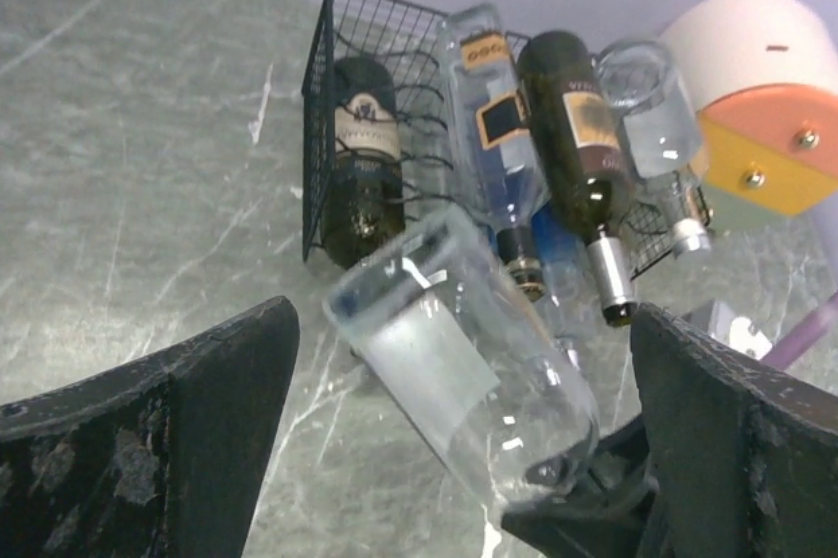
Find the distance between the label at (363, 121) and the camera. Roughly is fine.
525 mm.
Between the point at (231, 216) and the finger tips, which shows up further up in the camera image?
The point at (231, 216).
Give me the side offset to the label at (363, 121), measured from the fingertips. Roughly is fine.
108 mm to the left.
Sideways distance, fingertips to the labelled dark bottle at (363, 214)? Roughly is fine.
100 mm to the left.
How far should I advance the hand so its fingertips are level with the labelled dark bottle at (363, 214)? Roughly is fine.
243 mm.
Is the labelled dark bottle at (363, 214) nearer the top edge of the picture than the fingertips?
Yes.
